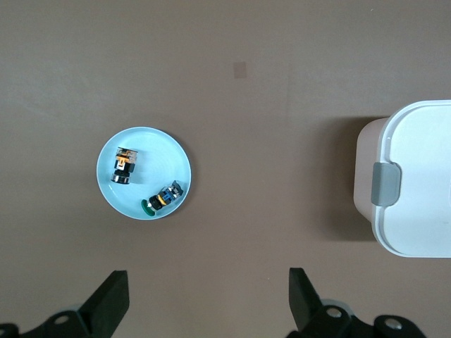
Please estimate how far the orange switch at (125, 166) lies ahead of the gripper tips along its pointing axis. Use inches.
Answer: about 13.9in
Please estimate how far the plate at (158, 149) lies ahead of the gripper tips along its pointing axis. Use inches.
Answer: about 15.1in
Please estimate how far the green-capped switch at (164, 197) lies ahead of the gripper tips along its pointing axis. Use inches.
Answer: about 14.1in
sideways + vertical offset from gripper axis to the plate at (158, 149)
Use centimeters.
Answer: left: 12.7cm, up: 7.3cm
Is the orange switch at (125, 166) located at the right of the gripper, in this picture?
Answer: no
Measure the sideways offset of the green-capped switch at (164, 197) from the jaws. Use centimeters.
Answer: left: 11.1cm
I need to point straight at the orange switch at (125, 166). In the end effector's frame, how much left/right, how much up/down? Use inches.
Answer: left: 7.2in, up: 1.6in
